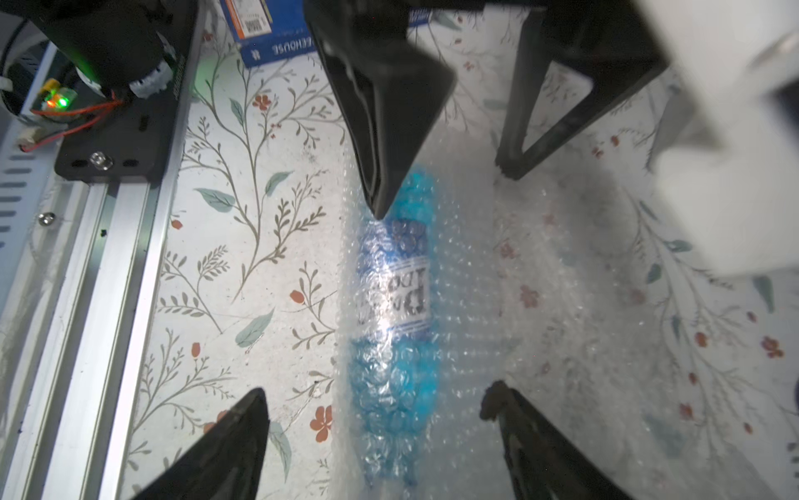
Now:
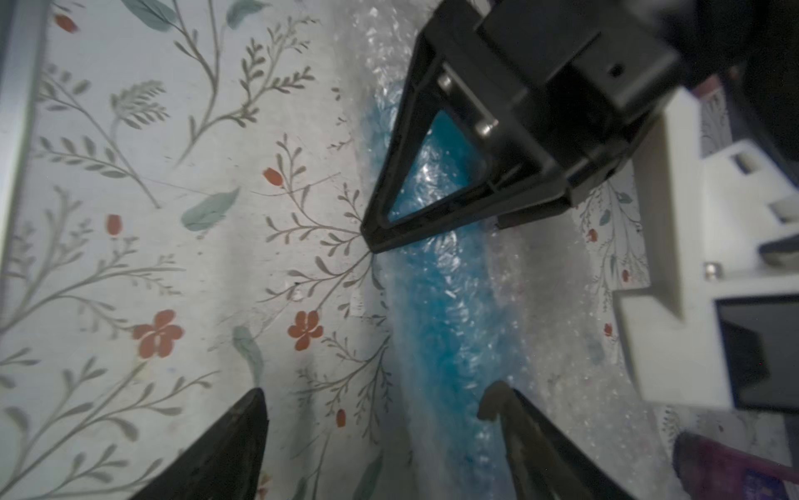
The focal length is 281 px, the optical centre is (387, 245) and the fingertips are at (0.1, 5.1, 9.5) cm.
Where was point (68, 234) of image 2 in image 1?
[171, 359]
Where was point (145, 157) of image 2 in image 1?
[215, 299]
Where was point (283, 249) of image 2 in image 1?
[305, 354]
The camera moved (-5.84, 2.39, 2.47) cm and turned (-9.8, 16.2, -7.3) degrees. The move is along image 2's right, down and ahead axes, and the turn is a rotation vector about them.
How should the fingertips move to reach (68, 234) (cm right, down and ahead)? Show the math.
Same point in image 1: (171, 359)
Lens distortion: small
Without the rotation = (171, 359) rotated by (9.8, -16.2, 7.3) degrees = (8, 293)
Parallax in x = 8 − 68 = -60 px
Pixels from centre = 8 − 387 = -379 px
Depth = (focal length × move right − pixels from centre × move ahead) / parallax = (281 × (-5.84) − (-379) × 2.47) / (-60) = (-1641.04 − (-936.13)) / (-60) = -704.91 / (-60) = 11.7 cm
Right of the camera = (x − centre x) × depth / focal length = (68 − 387) × 11.7 / 281 = -13.3 cm
Down from the camera = (y − centre y) × depth / focal length = (234 − 245) × 11.7 / 281 = -0.5 cm
From the fingertips = (right, down, depth) − fingertips = (-13.3, -0.5, 11.7) − (0.1, 5.1, 9.5) = (-13.4, -5.6, 2.2) cm
Is that point where the fingertips would close? no
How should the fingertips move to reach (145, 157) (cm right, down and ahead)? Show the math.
Same point in image 1: (215, 299)
Lens distortion: small
Without the rotation = (215, 299) rotated by (9.8, -16.2, 7.3) degrees = (78, 224)
Parallax in x = 78 − 145 = -67 px
Pixels from centre = 78 − 387 = -309 px
Depth = (focal length × move right − pixels from centre × move ahead) / parallax = (281 × (-5.84) − (-309) × 2.47) / (-67) = (-1641.04 − (-763.23)) / (-67) = -877.81 / (-67) = 13.1 cm
Right of the camera ≈ -11.3 cm
Down from the camera ≈ -3.8 cm
From the fingertips = (right, down, depth) − fingertips = (-11.3, -3.8, 13.1) − (0.1, 5.1, 9.5) = (-11.4, -8.9, 3.6) cm
Is that point where the fingertips would close? no
